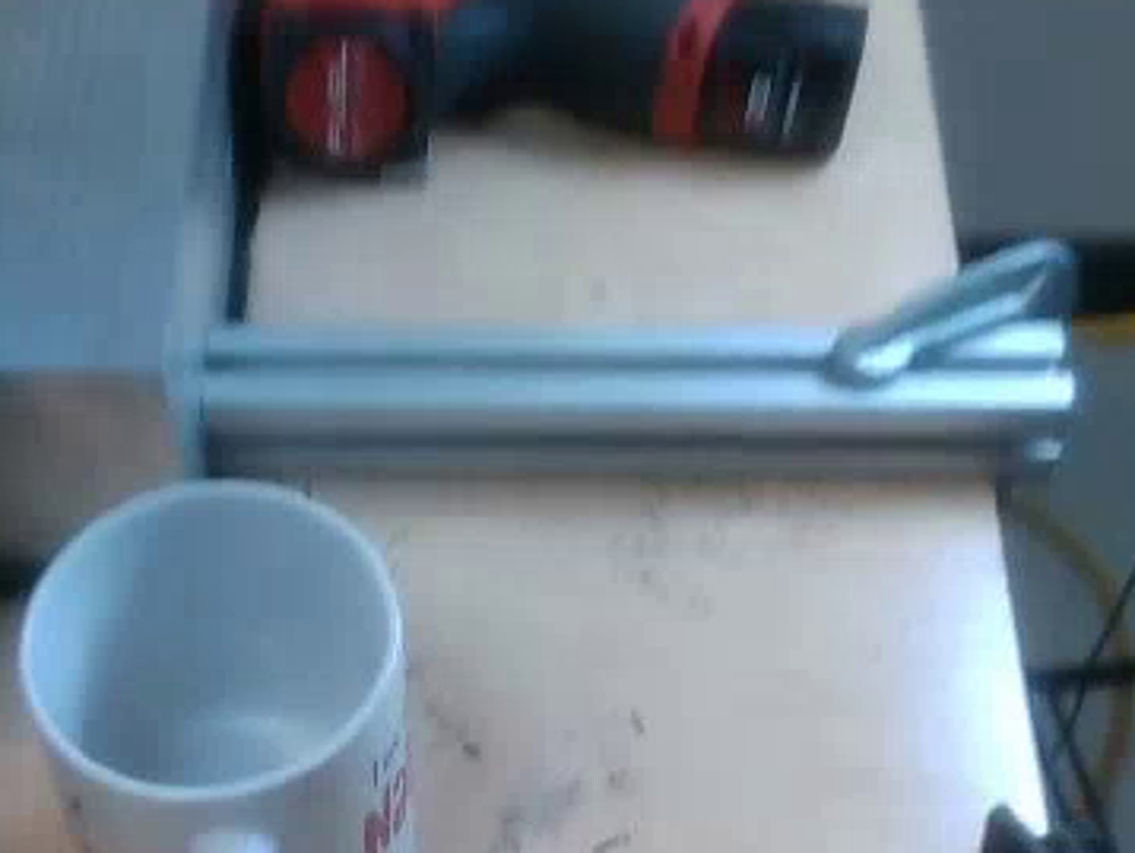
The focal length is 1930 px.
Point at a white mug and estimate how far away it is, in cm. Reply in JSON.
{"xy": [220, 724], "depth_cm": 47.8}
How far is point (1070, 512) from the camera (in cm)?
155.8
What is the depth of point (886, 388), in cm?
53.3
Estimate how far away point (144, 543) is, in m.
0.44
